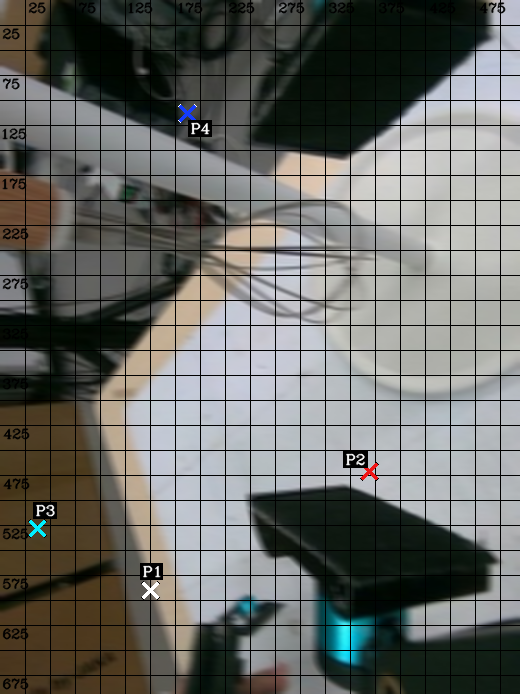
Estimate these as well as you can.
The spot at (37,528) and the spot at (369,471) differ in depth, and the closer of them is the spot at (369,471).
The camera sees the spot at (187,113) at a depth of 1.64 m.
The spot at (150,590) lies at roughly 1.77 m from the camera.
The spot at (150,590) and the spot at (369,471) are 1.69 m apart.
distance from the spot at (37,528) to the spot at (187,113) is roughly 1.63 m
